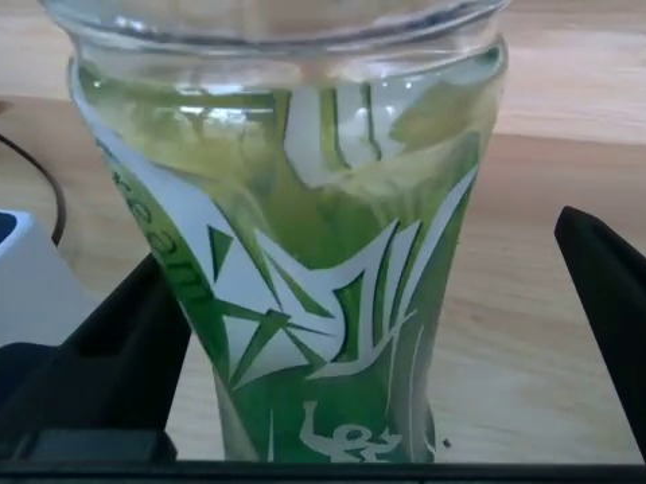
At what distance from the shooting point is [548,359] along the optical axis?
0.21m

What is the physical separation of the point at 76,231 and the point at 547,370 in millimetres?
311

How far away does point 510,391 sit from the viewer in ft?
0.66

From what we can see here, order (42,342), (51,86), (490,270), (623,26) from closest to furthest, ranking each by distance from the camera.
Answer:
(42,342) < (490,270) < (623,26) < (51,86)

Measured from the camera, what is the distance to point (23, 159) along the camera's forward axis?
1.342 feet

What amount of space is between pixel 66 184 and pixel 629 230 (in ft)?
1.40

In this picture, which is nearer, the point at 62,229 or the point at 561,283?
the point at 561,283

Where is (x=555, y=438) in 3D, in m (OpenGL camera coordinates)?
(0.102, -0.087, -0.184)

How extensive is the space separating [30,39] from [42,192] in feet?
0.71

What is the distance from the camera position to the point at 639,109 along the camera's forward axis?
35.5 cm

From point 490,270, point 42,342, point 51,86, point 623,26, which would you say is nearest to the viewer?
point 42,342

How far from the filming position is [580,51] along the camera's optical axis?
34.3cm

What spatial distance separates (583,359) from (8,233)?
0.27m

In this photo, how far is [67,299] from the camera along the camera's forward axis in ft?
0.70

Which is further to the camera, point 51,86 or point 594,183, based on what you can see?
point 51,86

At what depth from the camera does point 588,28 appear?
33.3 centimetres

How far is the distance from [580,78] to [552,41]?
4.1cm

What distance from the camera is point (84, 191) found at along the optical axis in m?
0.36

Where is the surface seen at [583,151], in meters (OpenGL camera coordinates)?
(0.223, 0.078, -0.357)

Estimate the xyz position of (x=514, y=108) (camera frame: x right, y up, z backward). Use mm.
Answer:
(170, 119, -376)

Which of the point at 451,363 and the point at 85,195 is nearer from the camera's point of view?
the point at 451,363

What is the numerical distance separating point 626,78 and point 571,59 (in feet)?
0.16

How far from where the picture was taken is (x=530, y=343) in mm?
221
